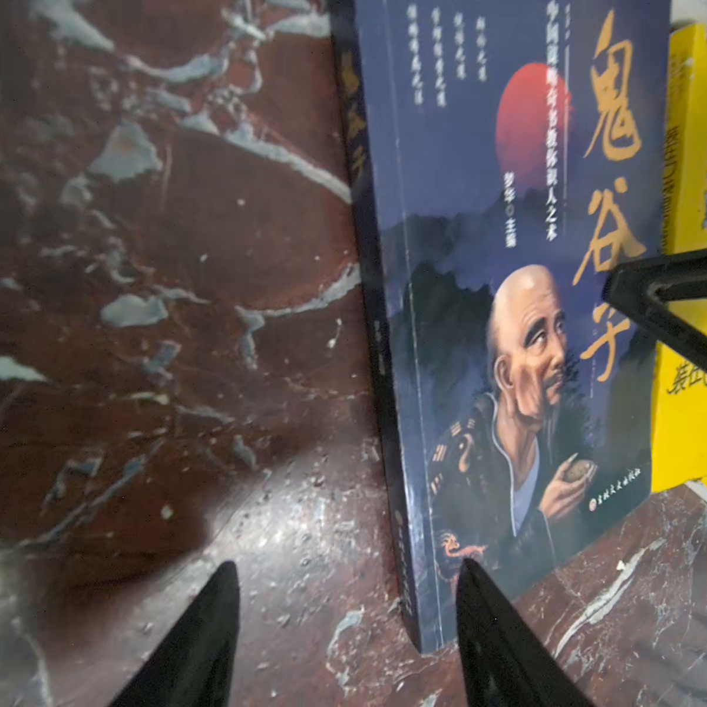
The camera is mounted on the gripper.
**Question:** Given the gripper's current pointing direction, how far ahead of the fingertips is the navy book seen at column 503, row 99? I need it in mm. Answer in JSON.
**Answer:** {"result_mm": 76}

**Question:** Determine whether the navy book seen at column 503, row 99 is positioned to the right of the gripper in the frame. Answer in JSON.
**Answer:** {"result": true}

